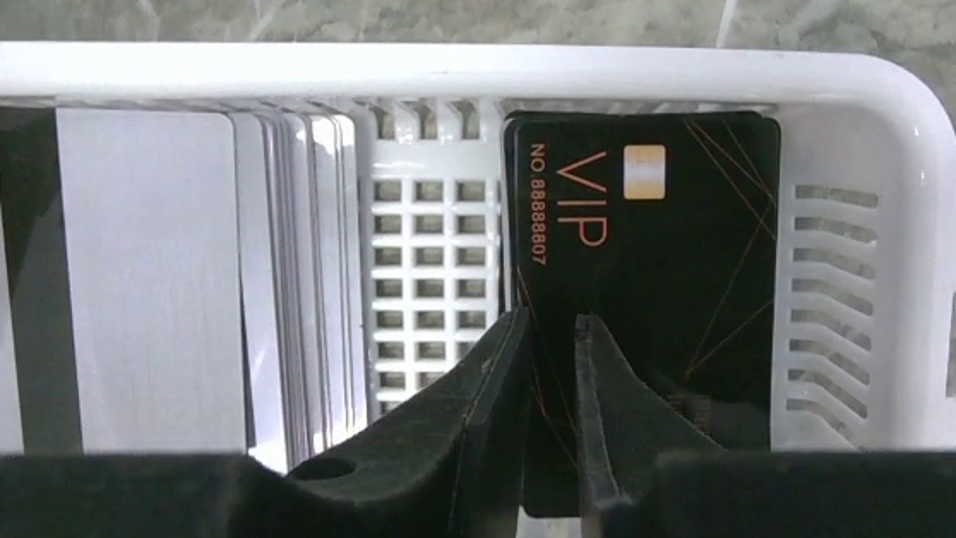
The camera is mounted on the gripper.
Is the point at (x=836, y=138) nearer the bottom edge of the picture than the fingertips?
no
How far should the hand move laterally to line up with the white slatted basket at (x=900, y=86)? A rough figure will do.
6cm right
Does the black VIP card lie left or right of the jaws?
right
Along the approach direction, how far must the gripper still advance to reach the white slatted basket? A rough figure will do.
2cm
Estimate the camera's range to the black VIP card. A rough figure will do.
14cm
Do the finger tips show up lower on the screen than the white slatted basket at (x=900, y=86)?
yes
